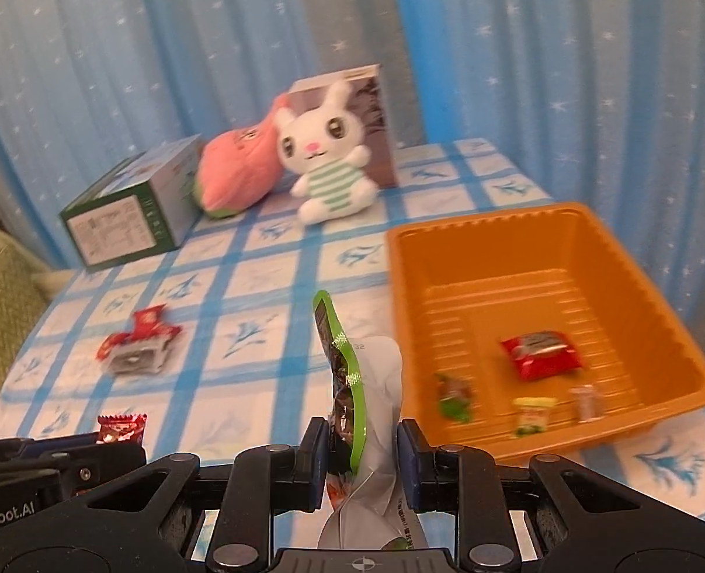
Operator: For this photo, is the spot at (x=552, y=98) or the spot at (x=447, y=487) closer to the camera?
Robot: spot at (x=447, y=487)
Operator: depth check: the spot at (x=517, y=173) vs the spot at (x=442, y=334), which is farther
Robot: spot at (x=517, y=173)
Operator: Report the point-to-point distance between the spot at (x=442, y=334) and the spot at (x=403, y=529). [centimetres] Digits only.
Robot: 29.5
